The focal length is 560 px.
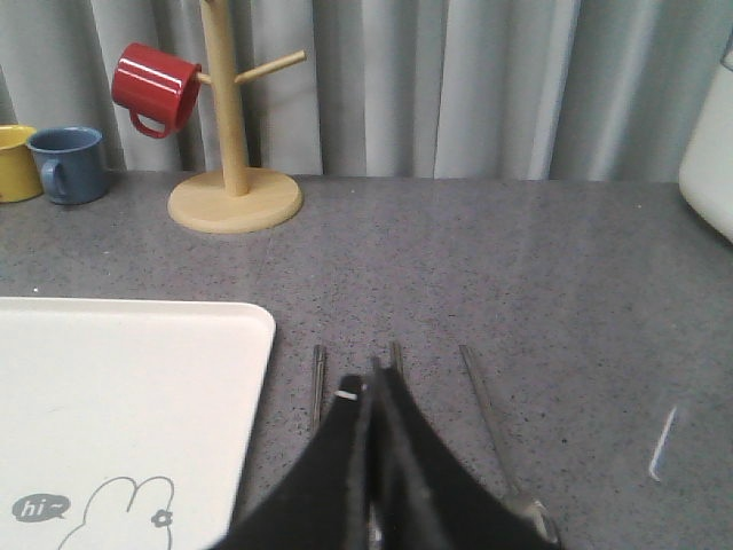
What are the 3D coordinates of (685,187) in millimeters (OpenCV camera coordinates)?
(354, -82, 625)

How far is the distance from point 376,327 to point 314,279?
0.09 metres

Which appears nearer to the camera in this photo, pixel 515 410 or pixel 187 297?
pixel 515 410

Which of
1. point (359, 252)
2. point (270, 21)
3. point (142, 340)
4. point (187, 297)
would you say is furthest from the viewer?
point (270, 21)

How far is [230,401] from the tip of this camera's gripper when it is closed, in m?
0.30

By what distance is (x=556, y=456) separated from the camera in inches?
14.35

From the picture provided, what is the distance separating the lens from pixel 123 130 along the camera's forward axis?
0.70 meters

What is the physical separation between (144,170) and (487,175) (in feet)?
1.46

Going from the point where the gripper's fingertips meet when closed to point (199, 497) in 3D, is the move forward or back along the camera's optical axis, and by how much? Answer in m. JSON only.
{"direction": "forward", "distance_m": 0.218}

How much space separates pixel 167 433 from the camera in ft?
1.22

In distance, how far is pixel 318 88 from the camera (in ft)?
2.25

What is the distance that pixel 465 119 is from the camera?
700 mm

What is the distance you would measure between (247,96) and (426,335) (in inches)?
15.66

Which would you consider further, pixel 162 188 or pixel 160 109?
pixel 162 188

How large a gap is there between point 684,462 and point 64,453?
0.39 meters

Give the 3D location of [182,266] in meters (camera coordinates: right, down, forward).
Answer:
(-0.173, 0.004, 0.542)

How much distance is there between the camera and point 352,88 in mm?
695

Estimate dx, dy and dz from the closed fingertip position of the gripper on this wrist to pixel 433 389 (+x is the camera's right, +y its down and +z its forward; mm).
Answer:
(48, 61, 295)

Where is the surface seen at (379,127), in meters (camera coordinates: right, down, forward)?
(0.021, -0.168, 0.708)

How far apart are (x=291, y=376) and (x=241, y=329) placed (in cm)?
6.8

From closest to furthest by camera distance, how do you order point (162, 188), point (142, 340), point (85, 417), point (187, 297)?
1. point (85, 417)
2. point (142, 340)
3. point (187, 297)
4. point (162, 188)

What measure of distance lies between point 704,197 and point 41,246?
2.218ft

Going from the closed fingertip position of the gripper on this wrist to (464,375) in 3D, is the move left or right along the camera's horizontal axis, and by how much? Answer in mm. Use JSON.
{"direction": "right", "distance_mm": 73}

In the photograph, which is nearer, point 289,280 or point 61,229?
point 289,280

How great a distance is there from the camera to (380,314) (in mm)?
484

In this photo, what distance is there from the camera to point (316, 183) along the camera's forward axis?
0.70 m

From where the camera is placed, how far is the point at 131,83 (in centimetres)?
55.8
